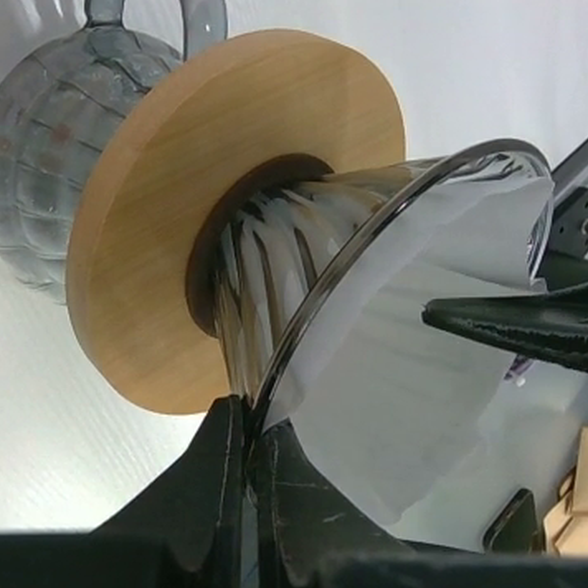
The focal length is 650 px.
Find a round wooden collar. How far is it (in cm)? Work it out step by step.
Position in the image: (261, 96)
Opposite edges: (96, 365), (336, 43)
Size in pixels = sqrt((336 - 96)^2 + (365 - 43)^2) = 402 px
Actual size ≈ 10.2 cm
Depth = focal length * actual size / size in pixels = 650 * 10.2 / 402 = 16.5 cm
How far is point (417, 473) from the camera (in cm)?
18.8
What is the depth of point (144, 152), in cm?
14.8
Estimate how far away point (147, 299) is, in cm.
16.9
